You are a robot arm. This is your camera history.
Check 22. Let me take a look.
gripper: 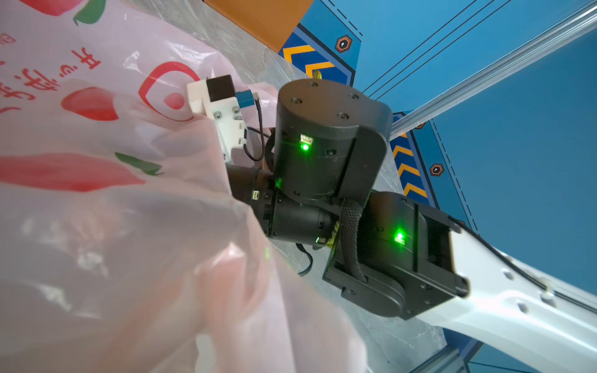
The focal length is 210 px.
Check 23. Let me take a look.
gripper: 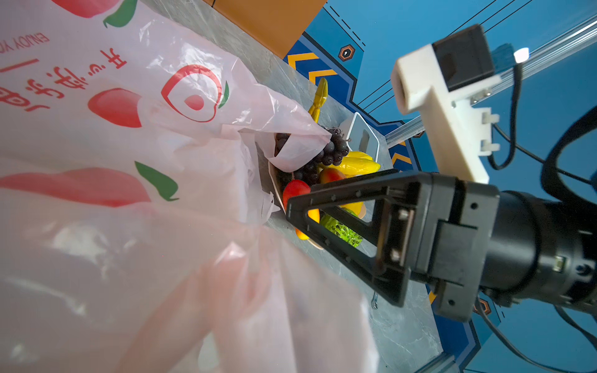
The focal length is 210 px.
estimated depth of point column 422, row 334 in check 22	21.2 inches
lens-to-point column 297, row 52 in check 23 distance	23.0 inches
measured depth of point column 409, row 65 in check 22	25.7 inches
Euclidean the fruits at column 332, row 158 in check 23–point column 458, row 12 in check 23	21.2 inches
